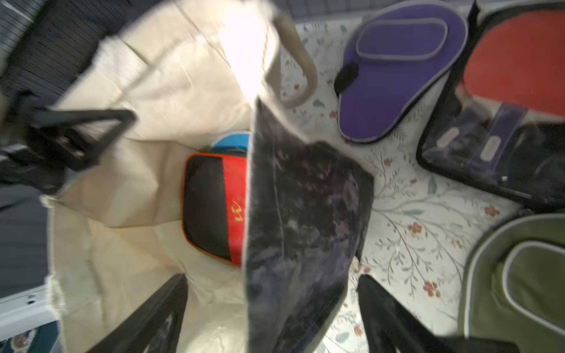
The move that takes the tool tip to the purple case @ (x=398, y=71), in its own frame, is 22.1 centimetres right, 8.3 centimetres up and 33.7 centimetres forward.
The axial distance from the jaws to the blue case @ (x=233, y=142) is 24.0 centimetres.
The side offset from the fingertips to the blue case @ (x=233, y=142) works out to 6.8 centimetres left.
